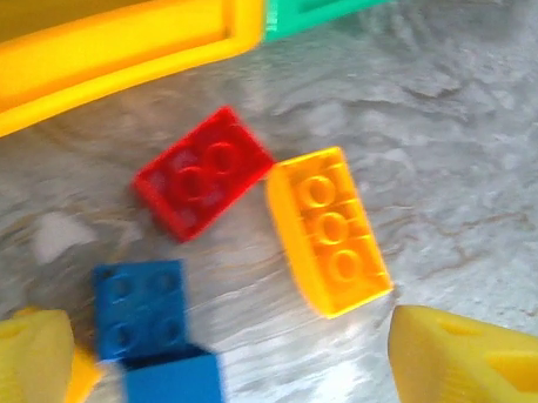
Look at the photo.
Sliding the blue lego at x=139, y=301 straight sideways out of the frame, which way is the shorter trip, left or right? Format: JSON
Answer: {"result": "left"}
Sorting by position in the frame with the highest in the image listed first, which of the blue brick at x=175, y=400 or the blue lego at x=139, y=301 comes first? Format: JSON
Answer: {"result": "the blue lego"}
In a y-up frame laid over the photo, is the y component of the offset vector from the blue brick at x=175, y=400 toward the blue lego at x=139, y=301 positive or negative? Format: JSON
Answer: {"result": "positive"}
